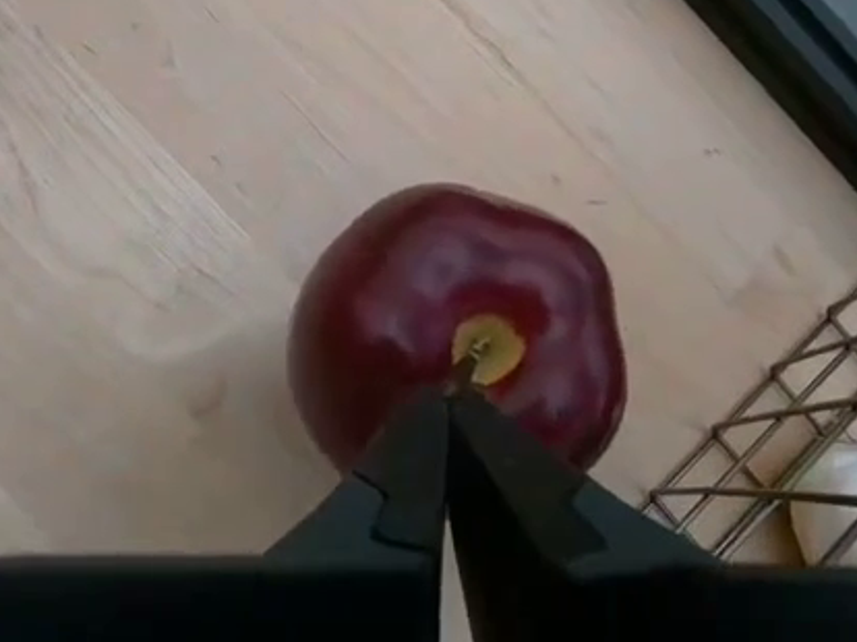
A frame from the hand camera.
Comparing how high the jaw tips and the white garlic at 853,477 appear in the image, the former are higher.
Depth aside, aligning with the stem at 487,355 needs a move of 0.7 centimetres right and 0.4 centimetres up.
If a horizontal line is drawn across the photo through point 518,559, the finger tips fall above it.
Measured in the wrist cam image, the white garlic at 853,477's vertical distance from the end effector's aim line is 5.7 centimetres down.
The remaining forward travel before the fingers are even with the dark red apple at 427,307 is 1.7 centimetres.
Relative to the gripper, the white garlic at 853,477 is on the right.
